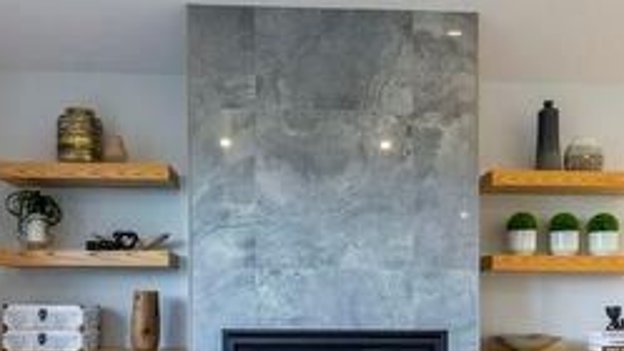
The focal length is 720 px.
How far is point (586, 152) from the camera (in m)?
4.273
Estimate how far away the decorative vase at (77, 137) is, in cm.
404.7
